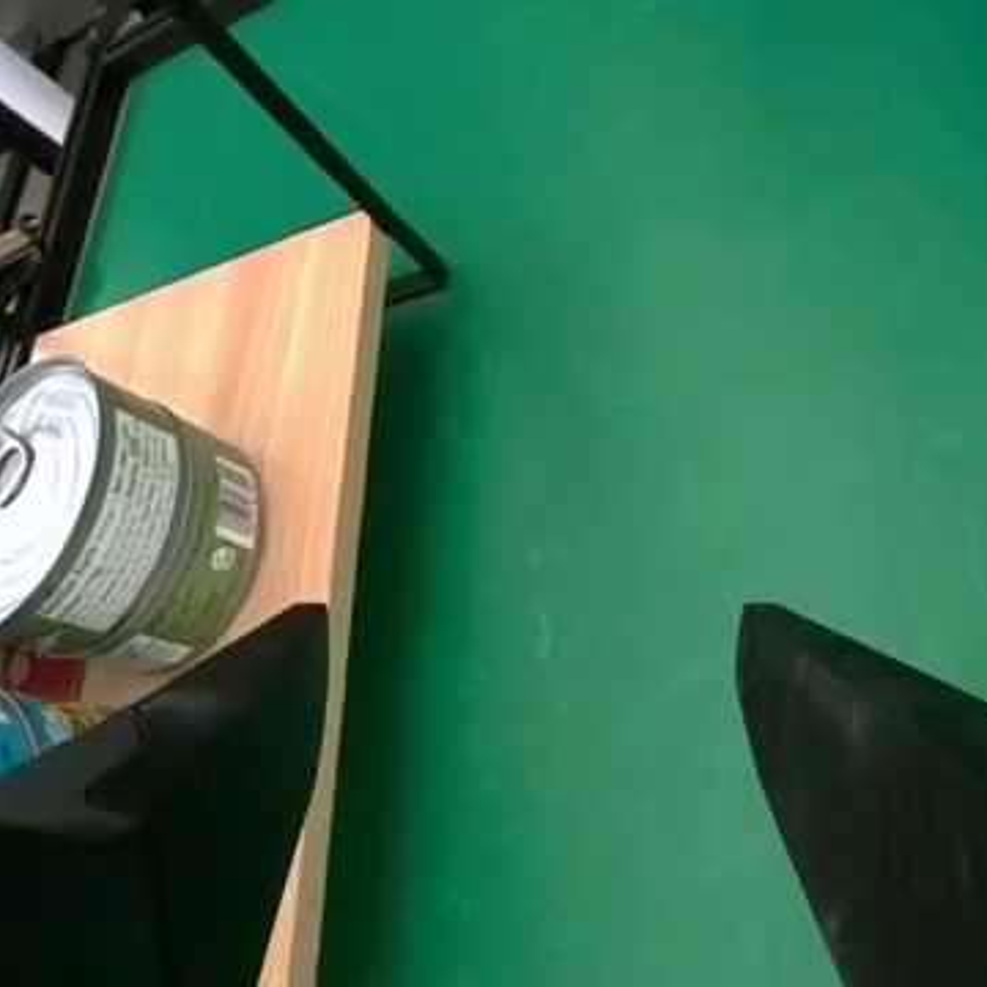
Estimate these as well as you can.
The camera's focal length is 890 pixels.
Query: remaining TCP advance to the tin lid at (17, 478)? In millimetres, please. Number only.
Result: 146
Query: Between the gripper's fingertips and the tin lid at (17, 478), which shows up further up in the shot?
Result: the tin lid at (17, 478)
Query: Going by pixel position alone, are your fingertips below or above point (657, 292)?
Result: below
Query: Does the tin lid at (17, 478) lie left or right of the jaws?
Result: left
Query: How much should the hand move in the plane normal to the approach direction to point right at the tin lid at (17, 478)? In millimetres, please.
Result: 134 to the left, 26 down
